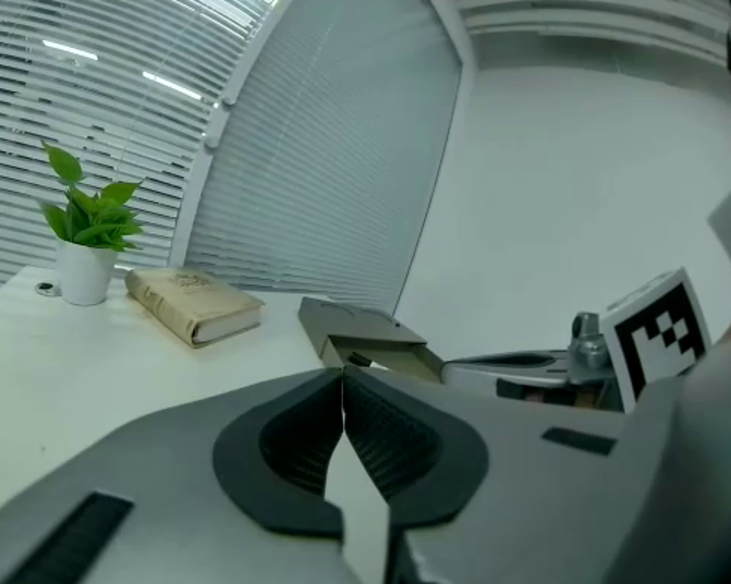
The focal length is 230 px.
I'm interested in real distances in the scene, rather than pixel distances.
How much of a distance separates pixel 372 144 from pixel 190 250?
26.98 inches

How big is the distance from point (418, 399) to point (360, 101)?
855 mm

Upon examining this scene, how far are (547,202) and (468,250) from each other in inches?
19.72

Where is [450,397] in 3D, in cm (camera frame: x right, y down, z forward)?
(3.3, 4.1, 8.3)

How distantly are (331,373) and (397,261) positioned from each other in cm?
105.0

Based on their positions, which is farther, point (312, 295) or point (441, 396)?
point (312, 295)

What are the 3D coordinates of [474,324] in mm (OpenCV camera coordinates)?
(567, 175, 1143)

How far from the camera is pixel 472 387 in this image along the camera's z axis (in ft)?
0.519

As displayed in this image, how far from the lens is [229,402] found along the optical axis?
2.80 inches

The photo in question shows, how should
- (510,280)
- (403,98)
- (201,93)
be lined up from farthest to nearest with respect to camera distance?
1. (510,280)
2. (403,98)
3. (201,93)

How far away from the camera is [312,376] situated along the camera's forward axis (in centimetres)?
10.1

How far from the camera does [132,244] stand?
23.0 centimetres

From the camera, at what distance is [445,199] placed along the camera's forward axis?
3.871 ft

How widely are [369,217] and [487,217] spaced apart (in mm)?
698

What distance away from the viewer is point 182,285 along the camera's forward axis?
32.0 centimetres

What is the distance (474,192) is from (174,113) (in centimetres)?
132.0

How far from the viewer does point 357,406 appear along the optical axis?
0.100 meters

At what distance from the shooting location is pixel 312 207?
2.079 ft

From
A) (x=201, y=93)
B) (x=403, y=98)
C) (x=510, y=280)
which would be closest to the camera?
(x=201, y=93)

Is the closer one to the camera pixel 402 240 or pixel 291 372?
pixel 291 372

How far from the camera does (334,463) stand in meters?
0.187

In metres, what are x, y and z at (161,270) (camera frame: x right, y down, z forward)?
(-0.395, -0.032, 0.338)

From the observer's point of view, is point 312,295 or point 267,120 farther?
point 312,295
